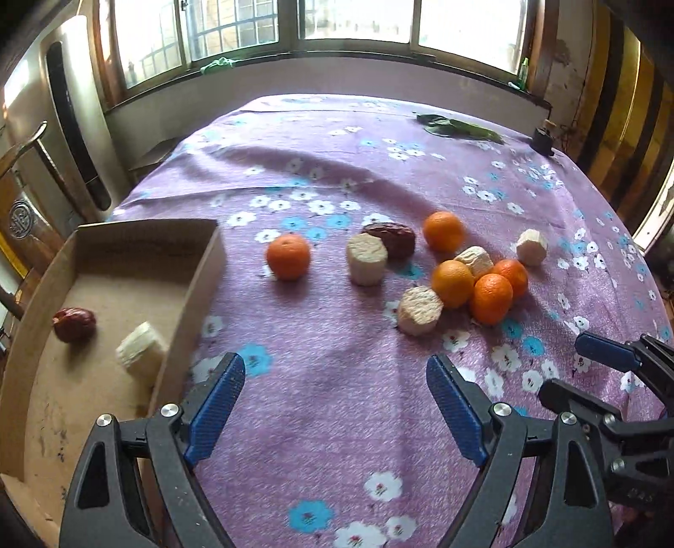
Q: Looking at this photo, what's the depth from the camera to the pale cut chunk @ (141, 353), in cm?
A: Approx. 11.5 centimetres.
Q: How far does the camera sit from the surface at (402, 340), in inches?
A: Approx. 6.4 inches.
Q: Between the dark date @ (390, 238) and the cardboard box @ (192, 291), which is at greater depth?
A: The dark date.
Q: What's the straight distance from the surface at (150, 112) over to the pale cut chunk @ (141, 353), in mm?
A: Approx. 1783 millimetres.
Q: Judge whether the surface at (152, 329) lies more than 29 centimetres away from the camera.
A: No.
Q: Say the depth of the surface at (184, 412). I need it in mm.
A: Approx. 66 millimetres.
